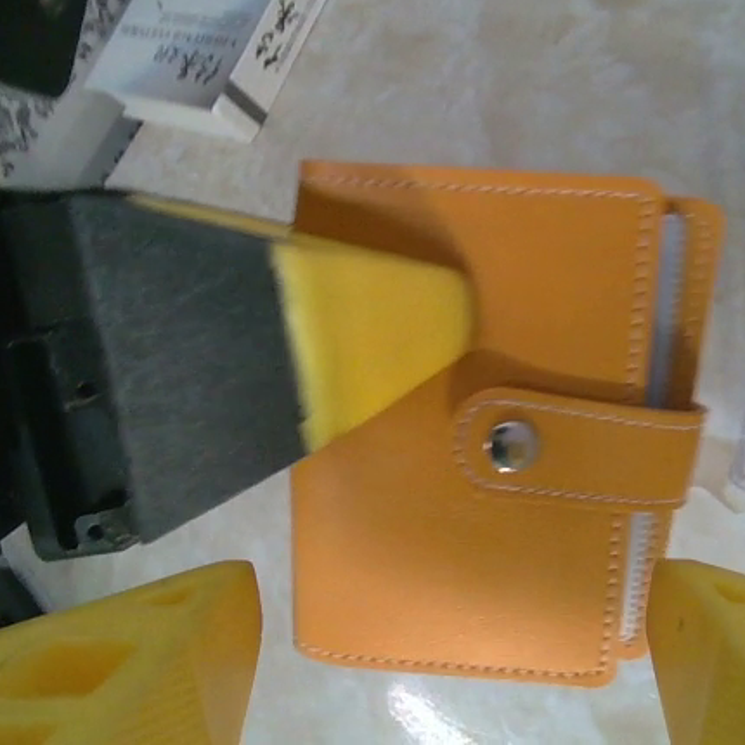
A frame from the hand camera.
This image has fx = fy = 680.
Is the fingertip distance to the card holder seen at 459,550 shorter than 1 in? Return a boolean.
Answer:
False
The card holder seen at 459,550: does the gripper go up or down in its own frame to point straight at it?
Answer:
Down
